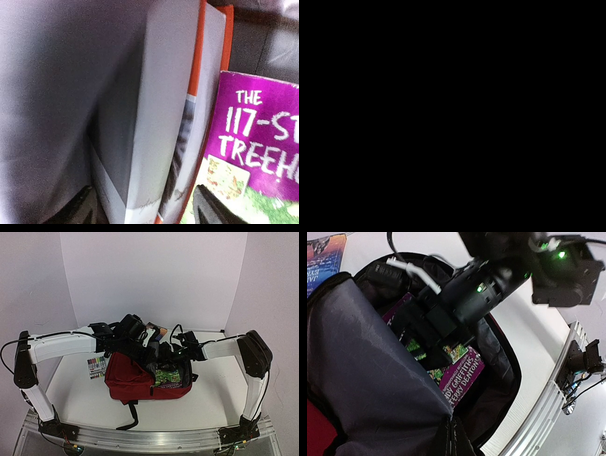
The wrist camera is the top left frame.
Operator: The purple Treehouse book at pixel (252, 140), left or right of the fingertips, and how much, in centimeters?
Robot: From here, 6.3 cm right.
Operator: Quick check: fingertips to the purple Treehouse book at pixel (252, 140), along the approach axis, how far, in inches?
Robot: 0.2 in from the fingertips.
